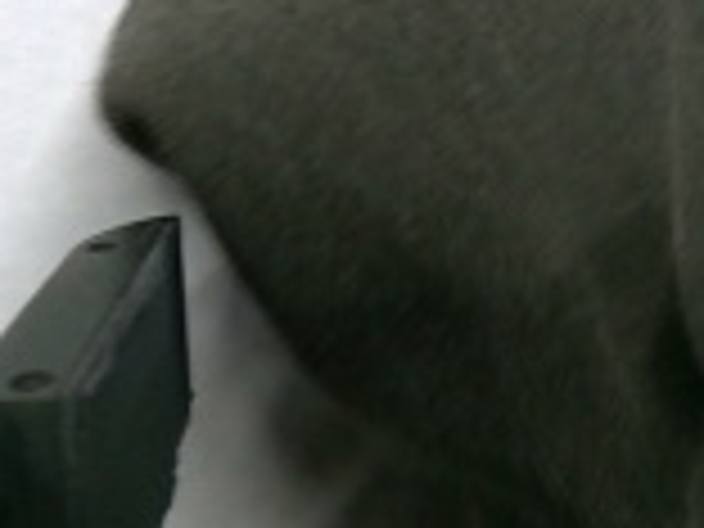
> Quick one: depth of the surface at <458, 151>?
11.0 centimetres
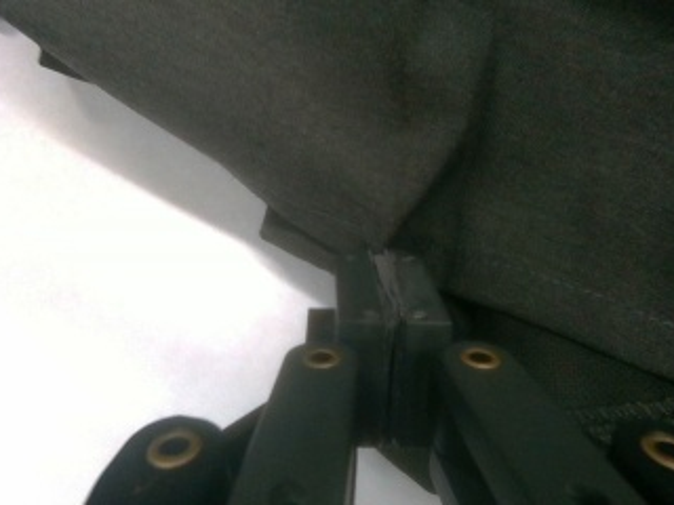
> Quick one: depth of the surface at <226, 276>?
15.3 centimetres
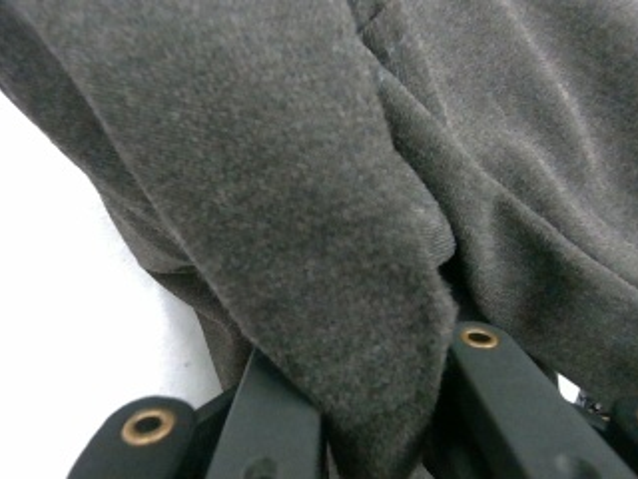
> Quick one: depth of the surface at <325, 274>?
6.8 centimetres
